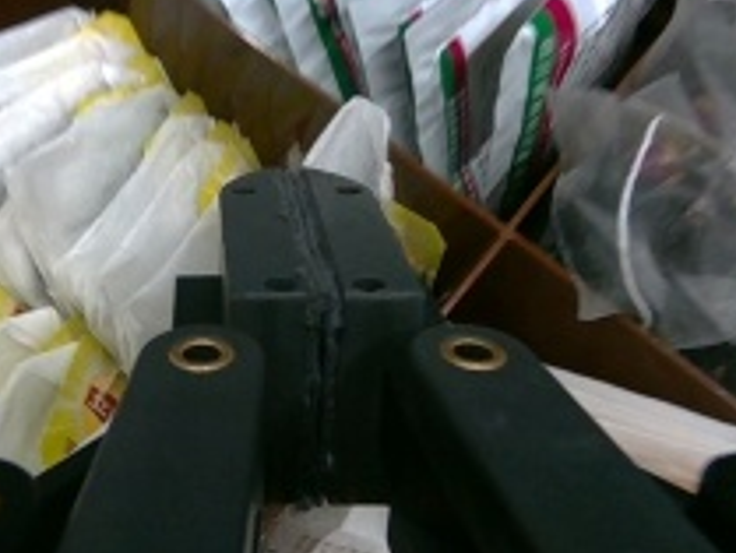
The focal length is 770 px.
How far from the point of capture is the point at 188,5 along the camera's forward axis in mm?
162

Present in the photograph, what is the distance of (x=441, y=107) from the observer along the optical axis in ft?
0.556

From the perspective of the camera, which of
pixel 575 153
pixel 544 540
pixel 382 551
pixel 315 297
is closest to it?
pixel 544 540

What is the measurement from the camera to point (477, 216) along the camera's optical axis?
0.504ft

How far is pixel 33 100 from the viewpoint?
0.160m

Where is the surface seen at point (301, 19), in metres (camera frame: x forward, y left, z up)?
(0.164, 0.015, 0.056)

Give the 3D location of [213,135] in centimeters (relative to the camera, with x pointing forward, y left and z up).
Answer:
(17.4, 3.6, 3.3)

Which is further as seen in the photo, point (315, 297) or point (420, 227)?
point (420, 227)

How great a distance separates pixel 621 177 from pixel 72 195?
10.4 centimetres

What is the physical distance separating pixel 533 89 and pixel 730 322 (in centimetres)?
5.7

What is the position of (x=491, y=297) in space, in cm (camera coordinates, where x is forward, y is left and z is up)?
(16.2, -2.4, -0.4)

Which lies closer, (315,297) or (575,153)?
(315,297)

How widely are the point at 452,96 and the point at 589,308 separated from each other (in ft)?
0.180

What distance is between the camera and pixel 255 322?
3.42 inches

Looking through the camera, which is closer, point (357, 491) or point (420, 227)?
point (357, 491)

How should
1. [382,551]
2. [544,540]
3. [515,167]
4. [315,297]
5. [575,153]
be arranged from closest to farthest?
[544,540]
[315,297]
[382,551]
[575,153]
[515,167]

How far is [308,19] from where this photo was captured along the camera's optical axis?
0.165m

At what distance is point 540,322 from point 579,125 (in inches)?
1.52

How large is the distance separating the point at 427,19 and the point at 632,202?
0.174 feet

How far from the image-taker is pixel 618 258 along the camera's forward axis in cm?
14.6

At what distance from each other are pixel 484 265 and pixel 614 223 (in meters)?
0.023

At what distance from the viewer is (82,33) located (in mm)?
170

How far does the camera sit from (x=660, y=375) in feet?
0.492
